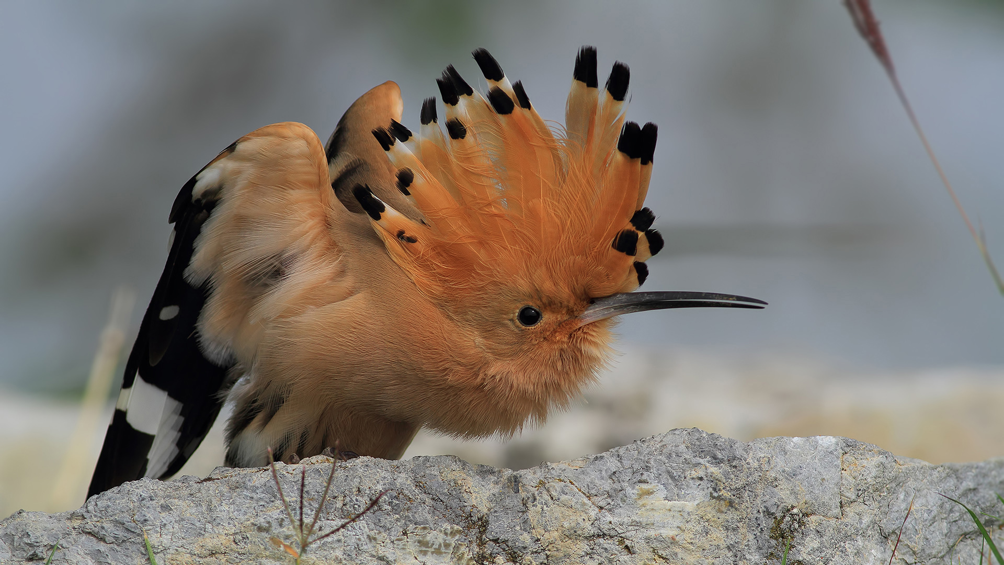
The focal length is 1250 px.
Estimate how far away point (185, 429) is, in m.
0.419
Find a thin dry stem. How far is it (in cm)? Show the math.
Location: (352, 518)
Endpoints: (310, 542), (389, 492)
Apparent span = sqrt((389 - 310)^2 + (542 - 492)^2) = 93 px
Actual span ≈ 2.3 cm
Distance = focal length * actual span / apparent span = 1250 * 2.3 / 93 = 30.9 cm
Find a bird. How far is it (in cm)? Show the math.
Location: (395, 278)
Endpoints: (118, 398), (651, 172)
Apparent span = sqrt((651 - 118)^2 + (398 - 172)^2) = 579 px
Actual span ≈ 17.4 cm
Distance = focal length * actual span / apparent span = 1250 * 17.4 / 579 = 37.6 cm
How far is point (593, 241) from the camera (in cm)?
37.0
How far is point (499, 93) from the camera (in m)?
0.372
